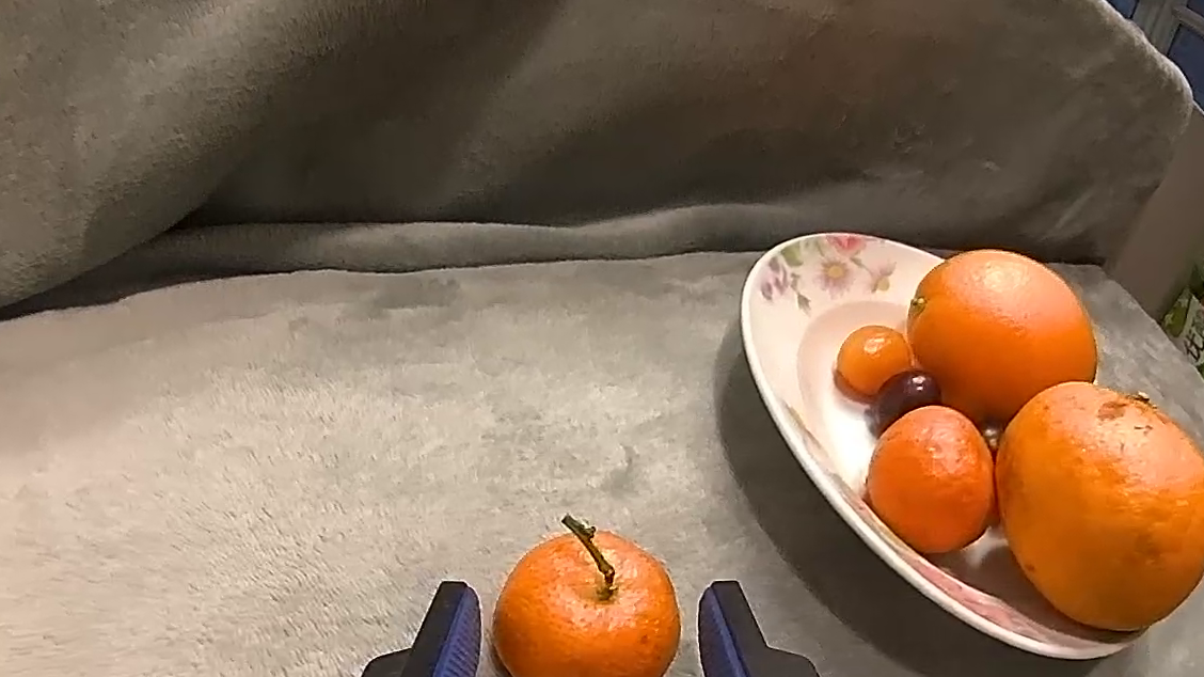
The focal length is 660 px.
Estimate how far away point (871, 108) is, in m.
0.244
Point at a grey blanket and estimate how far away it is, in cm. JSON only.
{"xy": [175, 468], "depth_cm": 14.1}
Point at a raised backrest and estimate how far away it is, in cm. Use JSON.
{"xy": [389, 19], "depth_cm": 15.3}
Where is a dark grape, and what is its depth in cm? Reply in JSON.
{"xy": [906, 392], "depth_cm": 18.9}
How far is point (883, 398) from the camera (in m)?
0.195
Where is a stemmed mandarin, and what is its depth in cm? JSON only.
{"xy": [585, 635], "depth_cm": 11.2}
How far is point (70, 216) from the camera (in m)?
0.144
